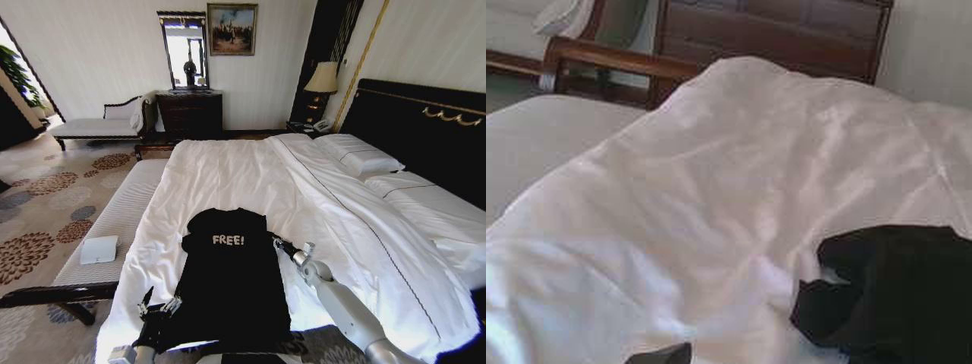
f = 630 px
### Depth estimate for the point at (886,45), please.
~11.7 ft

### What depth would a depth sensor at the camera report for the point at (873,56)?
~10.3 ft

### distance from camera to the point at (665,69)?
~6.0 ft

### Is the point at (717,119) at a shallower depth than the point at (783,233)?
no

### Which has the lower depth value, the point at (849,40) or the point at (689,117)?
the point at (689,117)

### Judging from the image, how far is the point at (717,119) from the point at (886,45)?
~9.2 ft

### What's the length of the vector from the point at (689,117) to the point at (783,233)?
~1.3 ft

